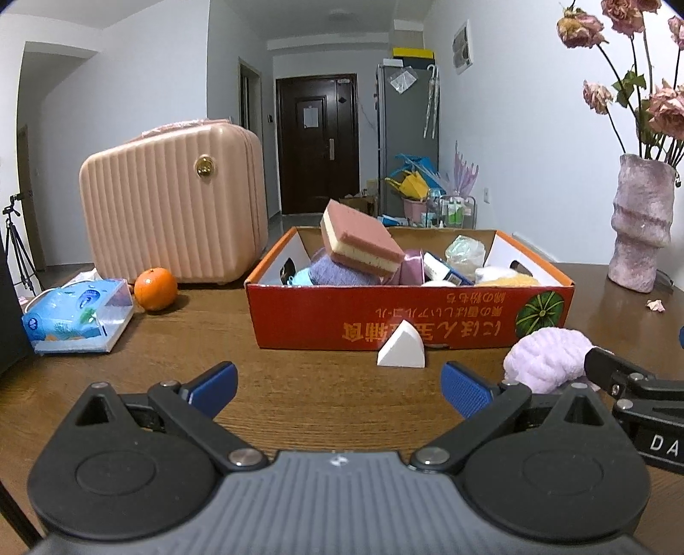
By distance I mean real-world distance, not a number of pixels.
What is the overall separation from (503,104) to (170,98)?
2.544 m

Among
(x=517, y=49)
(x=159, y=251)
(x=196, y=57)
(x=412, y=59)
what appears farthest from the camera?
(x=412, y=59)

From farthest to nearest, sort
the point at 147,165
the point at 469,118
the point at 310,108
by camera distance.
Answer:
the point at 310,108
the point at 469,118
the point at 147,165

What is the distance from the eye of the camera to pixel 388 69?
2.409 meters

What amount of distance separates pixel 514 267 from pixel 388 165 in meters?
2.636

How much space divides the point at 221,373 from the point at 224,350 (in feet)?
0.655

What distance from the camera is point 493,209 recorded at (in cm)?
158.5

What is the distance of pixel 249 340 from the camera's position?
325 mm

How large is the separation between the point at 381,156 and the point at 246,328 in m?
2.765

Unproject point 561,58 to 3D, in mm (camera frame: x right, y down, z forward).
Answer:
(787, -812, 711)

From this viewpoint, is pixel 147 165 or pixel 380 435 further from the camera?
pixel 147 165

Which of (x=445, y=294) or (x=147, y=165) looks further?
(x=147, y=165)

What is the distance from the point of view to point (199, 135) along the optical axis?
358mm

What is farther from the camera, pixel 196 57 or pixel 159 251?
pixel 196 57

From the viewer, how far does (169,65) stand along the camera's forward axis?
1.999m

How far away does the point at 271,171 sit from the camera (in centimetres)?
419.4

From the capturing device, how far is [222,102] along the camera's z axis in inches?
98.29

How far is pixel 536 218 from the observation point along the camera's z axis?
113.5 cm

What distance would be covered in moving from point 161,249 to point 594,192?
3.696ft

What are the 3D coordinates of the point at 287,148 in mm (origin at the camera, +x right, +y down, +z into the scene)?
(-783, -2015, 4350)

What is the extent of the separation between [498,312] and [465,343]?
1.74 inches

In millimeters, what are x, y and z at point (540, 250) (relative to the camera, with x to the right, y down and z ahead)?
(811, -142, 1116)

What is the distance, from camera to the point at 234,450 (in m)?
0.062
